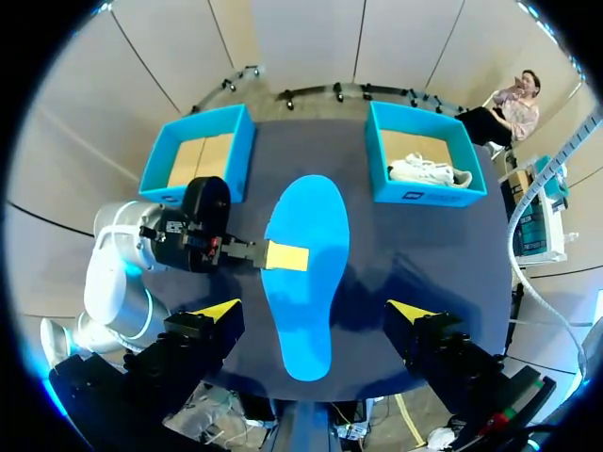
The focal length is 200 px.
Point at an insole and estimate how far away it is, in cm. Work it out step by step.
Location: (308, 218)
Edges: (261, 272), (339, 281)
Size in pixels = √((339 - 261)² + (281 - 272)²) = 79 px
Physical size ≈ 7.9 cm
Depth = focal length × physical size / size in pixels = 200 × 7.9 / 79 = 20.0 cm
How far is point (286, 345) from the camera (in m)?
0.203
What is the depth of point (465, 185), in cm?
48.4
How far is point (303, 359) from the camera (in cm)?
20.7
